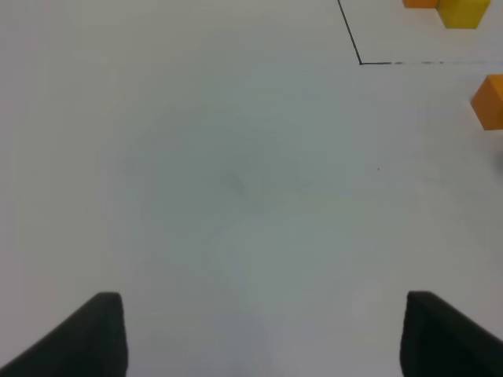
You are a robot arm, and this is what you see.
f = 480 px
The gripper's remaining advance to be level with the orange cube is thirty-six centimetres.
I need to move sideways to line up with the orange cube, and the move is twenty-two centimetres right.
